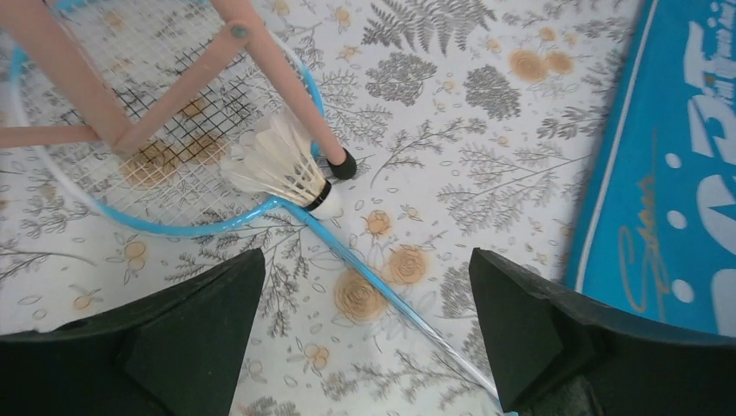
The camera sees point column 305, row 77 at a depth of 318 millimeters.
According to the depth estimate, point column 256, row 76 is 314 millimeters from the camera.
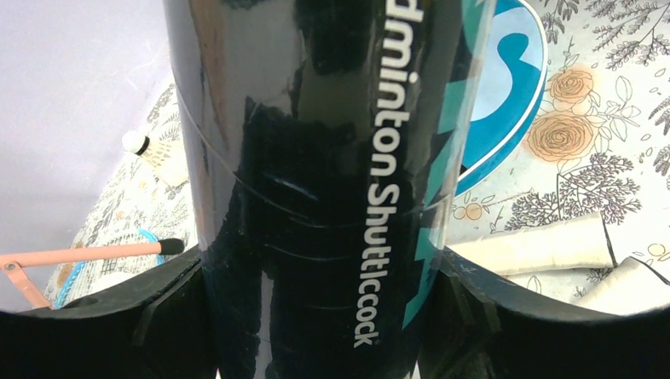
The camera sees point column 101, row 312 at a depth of 64 millimeters.
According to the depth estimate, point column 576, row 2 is 288 millimeters from the camera.
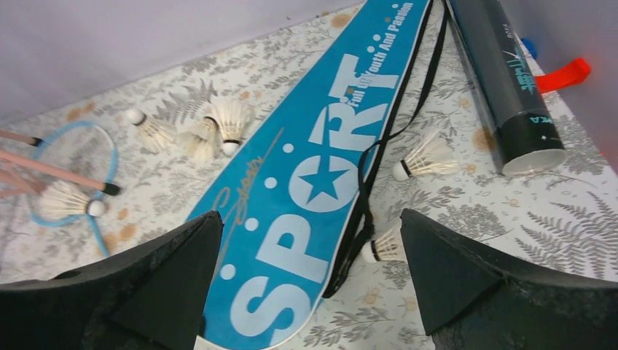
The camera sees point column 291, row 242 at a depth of 421 millimeters.
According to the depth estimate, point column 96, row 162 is 604 millimeters from the camera.
